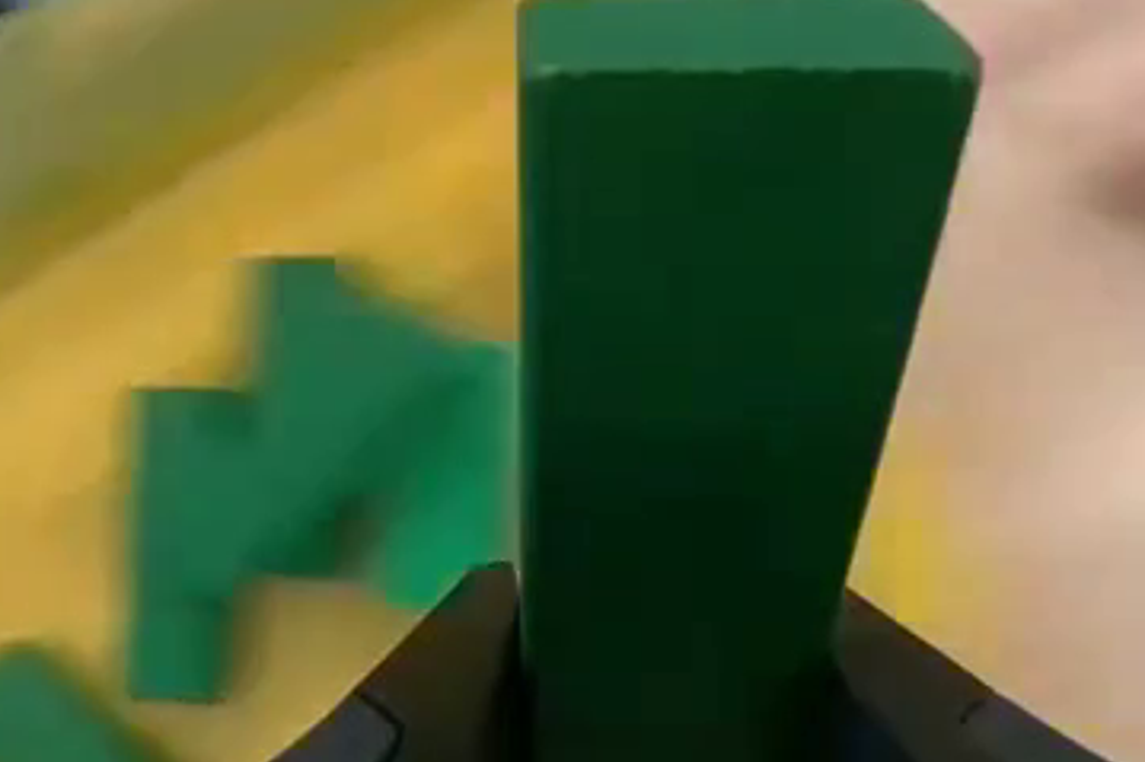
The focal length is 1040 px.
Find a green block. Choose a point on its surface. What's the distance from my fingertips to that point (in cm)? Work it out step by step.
Where the fingertips would meet: pixel (641, 619), depth ≈ 11.0 cm
Green block: pixel (731, 381), depth ≈ 6.6 cm
Ahead = object depth - fingertip depth = 6.6 - 11.0 = -4.4 cm
Right of the fingertips ≈ 0.2 cm
Down from the fingertips ≈ -2.3 cm
Straight-line distance = √(ahead² + right² + down²) = √((-4.4)² + 0.2² + (-2.3)²) = 5.0 cm
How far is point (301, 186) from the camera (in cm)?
25.5
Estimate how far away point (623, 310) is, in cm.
6.4
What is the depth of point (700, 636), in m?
0.079
